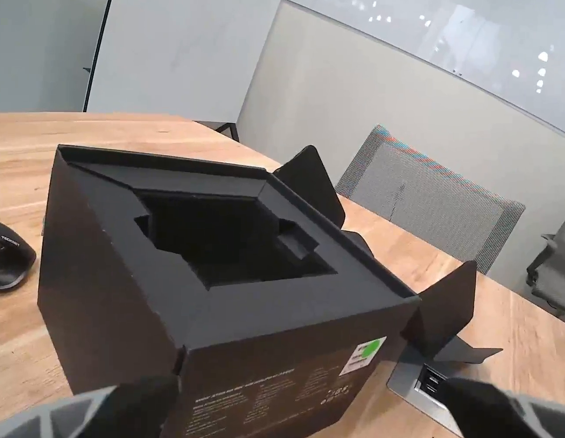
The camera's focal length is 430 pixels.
sensor-to-green label seen at (368, 351) distance (centimeters)	32
sensor-to-black moulded insert seen at (234, 243) distance (centimeters)	42
sensor-to-surface at (348, 28) distance (centimeters)	271
